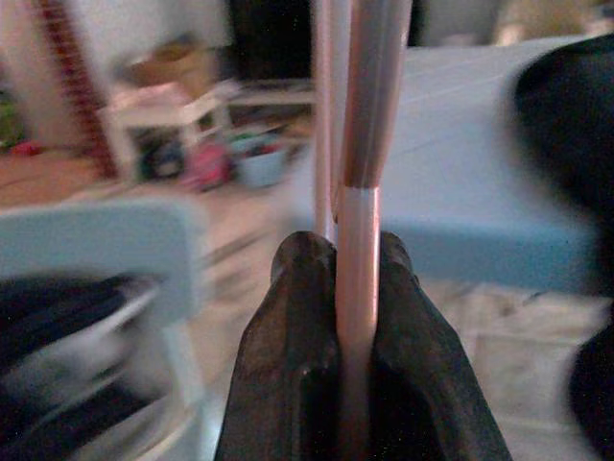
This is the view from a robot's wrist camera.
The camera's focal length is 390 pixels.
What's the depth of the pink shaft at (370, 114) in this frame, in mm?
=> About 58 mm
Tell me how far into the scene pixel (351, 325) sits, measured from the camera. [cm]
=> About 6.3 cm
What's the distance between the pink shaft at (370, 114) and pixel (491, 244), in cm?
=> About 16.4 cm
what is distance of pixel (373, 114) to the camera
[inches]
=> About 2.3 in
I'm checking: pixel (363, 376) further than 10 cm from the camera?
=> Nope
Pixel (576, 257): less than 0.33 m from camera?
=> Yep
